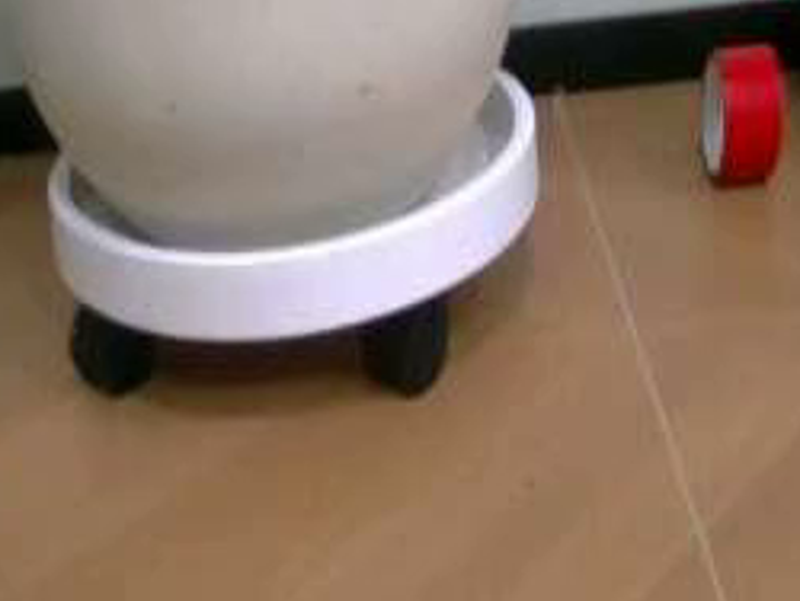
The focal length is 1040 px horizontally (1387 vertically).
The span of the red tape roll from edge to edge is 6.9 cm.
